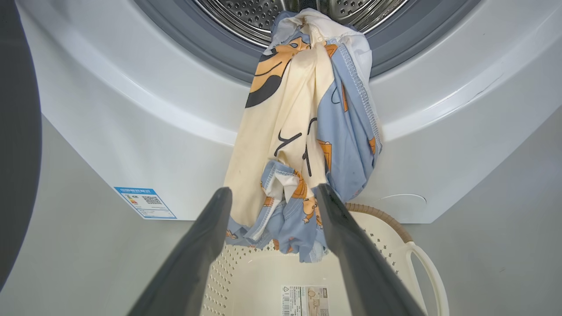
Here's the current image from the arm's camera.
Does the gap between the lens and the blue energy label near x=145, y=203 exceed 20 inches? True or false? -> false
I'm wondering how far the clothes near x=303, y=140 is from the blue energy label near x=145, y=203. Report lengths in inches. A rough figure will do. Say it as you would aloud. -> thirteen inches
In this photo, does the clothes near x=303, y=140 lie less than 3.5 inches from the point the shot was taken from? True or false? -> false
Which one is closer to the lens, the spot at pixel x=303, y=224 or the spot at pixel x=185, y=160, in this image? -> the spot at pixel x=303, y=224
